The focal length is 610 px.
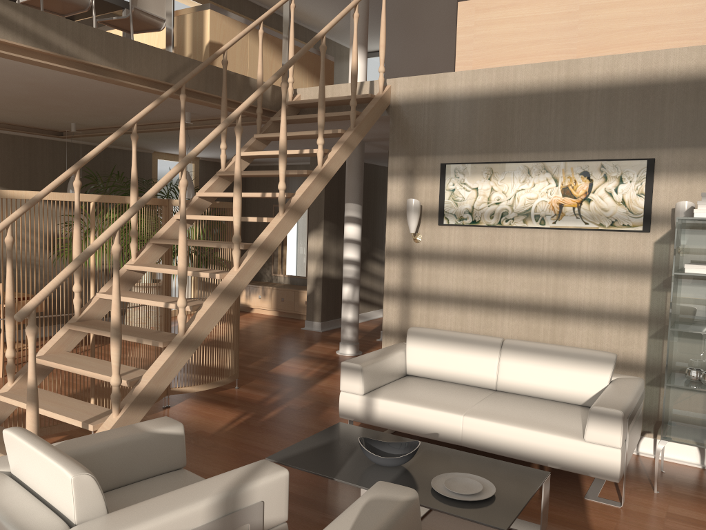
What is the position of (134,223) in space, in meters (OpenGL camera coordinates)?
(-1.47, 0.28, -4.11)

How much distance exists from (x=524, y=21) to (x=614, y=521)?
11.5 feet

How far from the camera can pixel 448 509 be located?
2.63 metres

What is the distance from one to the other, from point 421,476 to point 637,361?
204cm

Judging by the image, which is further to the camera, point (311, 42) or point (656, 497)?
point (311, 42)

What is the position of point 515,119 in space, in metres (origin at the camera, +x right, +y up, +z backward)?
(1.20, 1.07, -4.53)

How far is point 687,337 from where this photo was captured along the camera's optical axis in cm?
375

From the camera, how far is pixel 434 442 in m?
4.27

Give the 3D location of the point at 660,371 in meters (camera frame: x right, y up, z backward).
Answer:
(2.06, -0.71, -4.09)

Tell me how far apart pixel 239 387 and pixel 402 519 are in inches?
144

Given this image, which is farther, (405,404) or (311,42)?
(311,42)

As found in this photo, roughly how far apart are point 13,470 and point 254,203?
8219 millimetres

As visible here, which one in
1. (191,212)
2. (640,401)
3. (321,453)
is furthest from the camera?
(191,212)

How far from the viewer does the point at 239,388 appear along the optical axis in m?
5.46

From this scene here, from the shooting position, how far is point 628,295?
4.18m

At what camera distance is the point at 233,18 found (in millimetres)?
6369

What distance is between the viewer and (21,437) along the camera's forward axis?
2.13 meters

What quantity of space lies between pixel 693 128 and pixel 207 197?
3392mm

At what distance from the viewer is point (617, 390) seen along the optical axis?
141 inches

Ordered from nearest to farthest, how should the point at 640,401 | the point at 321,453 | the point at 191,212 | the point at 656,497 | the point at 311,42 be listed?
the point at 321,453, the point at 656,497, the point at 640,401, the point at 311,42, the point at 191,212

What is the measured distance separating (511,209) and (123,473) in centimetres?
320

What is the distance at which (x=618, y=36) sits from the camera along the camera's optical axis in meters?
4.31
